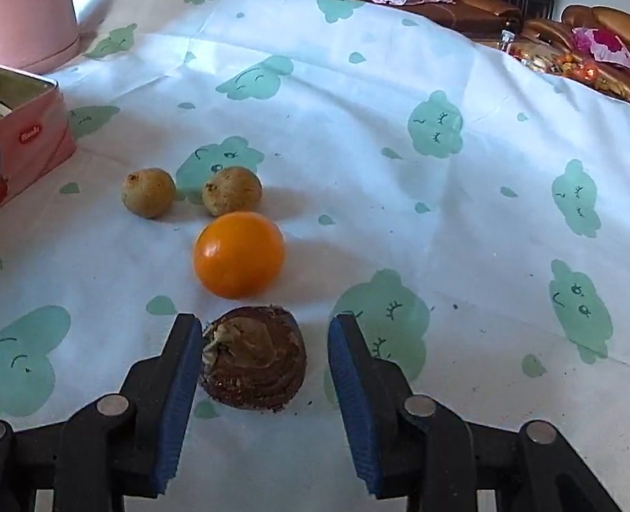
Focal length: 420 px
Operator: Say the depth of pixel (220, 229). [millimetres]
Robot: Approximately 159 millimetres
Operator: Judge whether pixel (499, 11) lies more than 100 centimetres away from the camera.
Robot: Yes
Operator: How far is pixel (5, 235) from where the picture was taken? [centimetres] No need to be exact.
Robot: Approximately 17 centimetres
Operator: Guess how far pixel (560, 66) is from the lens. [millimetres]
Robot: Approximately 1536 millimetres
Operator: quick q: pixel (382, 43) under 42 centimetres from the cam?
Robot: Yes
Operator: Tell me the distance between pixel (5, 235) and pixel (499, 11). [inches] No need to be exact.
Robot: Approximately 135 inches
